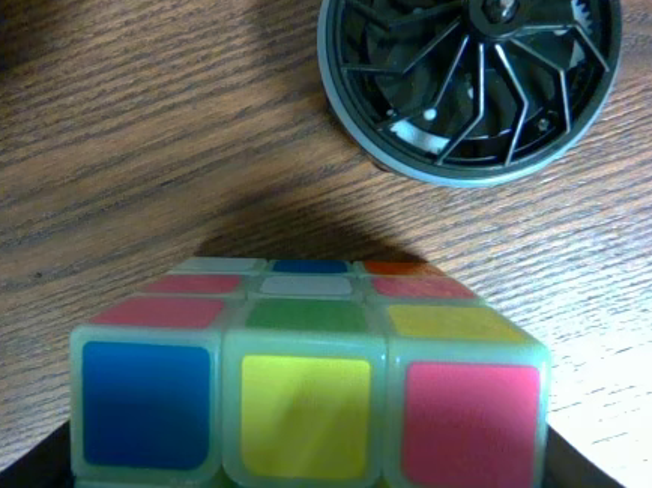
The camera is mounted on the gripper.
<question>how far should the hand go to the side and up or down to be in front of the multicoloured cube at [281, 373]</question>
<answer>left 0.0 centimetres / up 3.1 centimetres</answer>
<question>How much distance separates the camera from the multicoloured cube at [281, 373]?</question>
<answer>5.6 centimetres</answer>
